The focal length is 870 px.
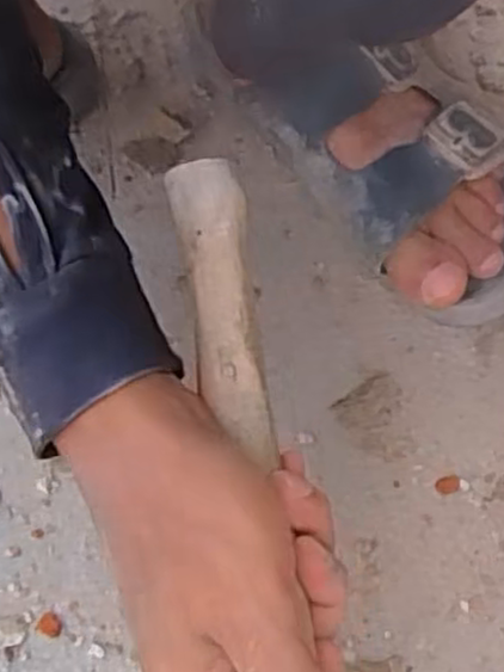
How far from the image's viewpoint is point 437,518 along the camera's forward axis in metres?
0.38

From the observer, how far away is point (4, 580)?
1.202 feet

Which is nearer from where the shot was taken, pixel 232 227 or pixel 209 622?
pixel 209 622

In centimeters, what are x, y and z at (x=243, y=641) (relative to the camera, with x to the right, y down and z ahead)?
(-0.2, 8.4, 23.2)

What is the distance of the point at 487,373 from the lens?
0.42 meters

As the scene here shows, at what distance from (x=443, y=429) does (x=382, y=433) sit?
30 mm

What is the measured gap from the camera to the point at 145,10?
1.806 ft

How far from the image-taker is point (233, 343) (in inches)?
11.41

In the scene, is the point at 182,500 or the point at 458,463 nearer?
the point at 182,500

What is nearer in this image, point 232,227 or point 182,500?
point 182,500

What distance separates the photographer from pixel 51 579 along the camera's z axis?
367 millimetres

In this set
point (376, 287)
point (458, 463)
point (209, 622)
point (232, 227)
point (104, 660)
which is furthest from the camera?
point (376, 287)

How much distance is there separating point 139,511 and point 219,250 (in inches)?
3.99

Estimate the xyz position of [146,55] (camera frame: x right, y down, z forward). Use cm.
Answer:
(-6.2, -16.6, 53.4)

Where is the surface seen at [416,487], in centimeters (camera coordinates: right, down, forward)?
(7.6, 7.0, 39.2)

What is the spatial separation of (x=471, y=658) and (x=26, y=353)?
0.23m

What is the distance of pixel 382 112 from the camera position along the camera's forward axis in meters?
0.43

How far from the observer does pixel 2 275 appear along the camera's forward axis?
0.26 meters

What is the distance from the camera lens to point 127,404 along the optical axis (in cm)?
24.8

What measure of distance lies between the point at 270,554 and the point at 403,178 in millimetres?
238

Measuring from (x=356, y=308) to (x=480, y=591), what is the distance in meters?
0.15

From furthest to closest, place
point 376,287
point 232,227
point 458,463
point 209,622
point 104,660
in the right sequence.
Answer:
point 376,287
point 458,463
point 104,660
point 232,227
point 209,622

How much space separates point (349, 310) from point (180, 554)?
0.23m
